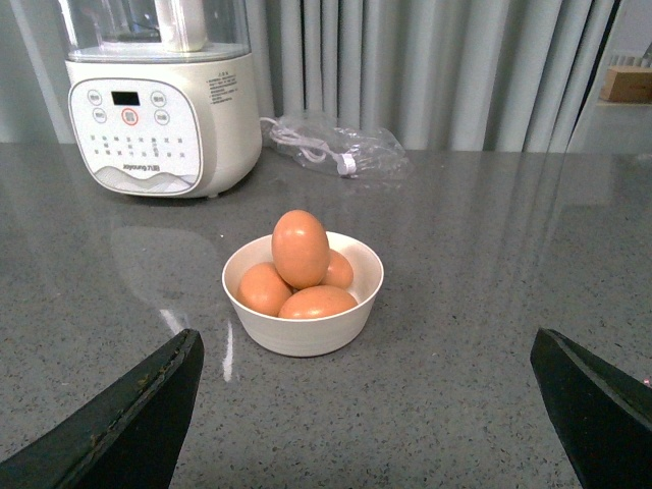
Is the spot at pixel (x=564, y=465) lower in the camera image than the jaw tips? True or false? True
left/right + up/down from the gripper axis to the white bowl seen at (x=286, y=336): Left: 35 millimetres, down: 114 millimetres
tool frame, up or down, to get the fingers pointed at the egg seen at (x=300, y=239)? Down
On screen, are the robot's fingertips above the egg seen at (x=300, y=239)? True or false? False
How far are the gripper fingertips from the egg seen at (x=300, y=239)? 190 millimetres
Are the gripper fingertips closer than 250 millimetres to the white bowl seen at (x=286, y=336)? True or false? True
